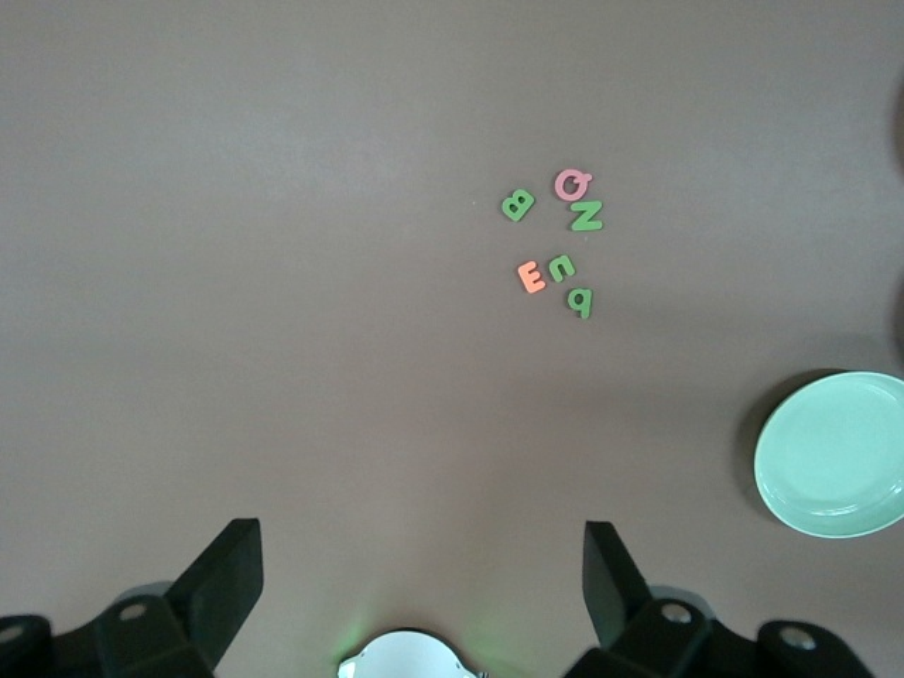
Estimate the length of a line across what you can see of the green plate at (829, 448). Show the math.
Physical size ≈ 18.9 cm
Opposite edges: (829, 377), (829, 537)
Apparent size = 537 - 377 = 160 px
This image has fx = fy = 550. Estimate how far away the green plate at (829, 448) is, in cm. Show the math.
Depth = focal length · physical size / apparent size = 550 · 18.9 / 160 = 65.0 cm
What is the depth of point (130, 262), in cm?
63.2
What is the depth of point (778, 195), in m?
0.57
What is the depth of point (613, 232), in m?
0.59
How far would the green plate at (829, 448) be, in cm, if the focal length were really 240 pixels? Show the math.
Depth = focal length · physical size / apparent size = 240 · 18.9 / 160 = 28.4 cm
